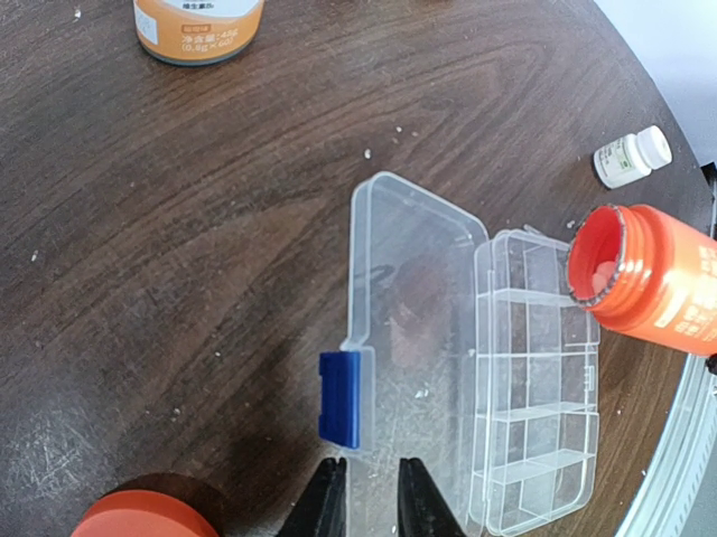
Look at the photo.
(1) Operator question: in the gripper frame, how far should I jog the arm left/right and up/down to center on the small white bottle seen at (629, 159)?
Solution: 16 centimeters right; 8 centimeters up
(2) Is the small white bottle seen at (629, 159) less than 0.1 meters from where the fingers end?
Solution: No
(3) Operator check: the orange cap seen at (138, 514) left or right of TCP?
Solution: Left
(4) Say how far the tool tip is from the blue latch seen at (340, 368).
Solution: ~3 centimeters
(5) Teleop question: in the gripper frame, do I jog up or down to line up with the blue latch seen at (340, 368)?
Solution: Up
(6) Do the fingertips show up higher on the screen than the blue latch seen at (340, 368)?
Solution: No
